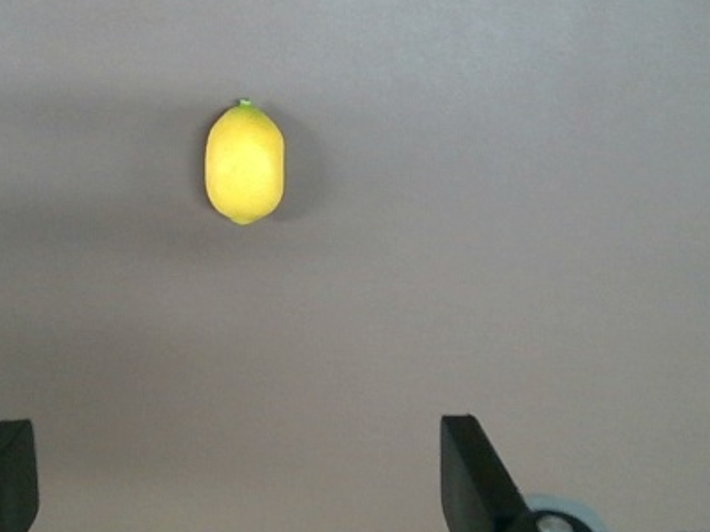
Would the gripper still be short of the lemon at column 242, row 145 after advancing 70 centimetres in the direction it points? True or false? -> False
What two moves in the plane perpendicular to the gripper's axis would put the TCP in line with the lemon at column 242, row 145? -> Left: 1.6 centimetres; up: 4.3 centimetres
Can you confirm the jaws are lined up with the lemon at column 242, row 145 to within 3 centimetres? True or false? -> False
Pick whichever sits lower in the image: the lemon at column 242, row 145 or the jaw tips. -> The jaw tips
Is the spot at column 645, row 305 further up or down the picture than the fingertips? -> Up
